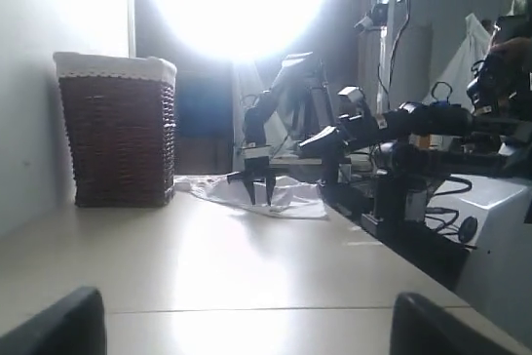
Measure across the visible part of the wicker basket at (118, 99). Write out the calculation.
Actual size ≈ 35.4 cm
Edges: (115, 58), (115, 206)
Size in pixels = 206 - 58 = 148 px
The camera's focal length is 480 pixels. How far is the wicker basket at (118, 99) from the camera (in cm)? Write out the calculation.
Distance from the camera = focal length × actual size / size in pixels = 480 × 35.4 / 148 = 114.8 cm
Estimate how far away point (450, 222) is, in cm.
105.2
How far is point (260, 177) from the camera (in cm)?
131.1
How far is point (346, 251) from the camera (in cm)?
83.9
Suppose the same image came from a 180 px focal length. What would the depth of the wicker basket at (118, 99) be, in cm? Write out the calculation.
Distance from the camera = focal length × actual size / size in pixels = 180 × 35.4 / 148 = 43.1 cm
